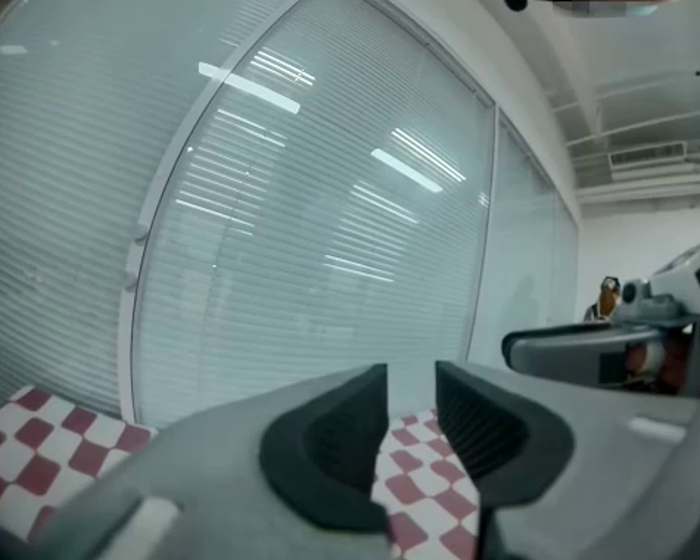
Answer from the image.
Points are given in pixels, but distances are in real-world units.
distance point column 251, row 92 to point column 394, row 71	57.2 centimeters
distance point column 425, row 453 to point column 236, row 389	58.1 centimeters
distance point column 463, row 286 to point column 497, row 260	32.4 centimeters
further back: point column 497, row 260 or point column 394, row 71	Point column 497, row 260
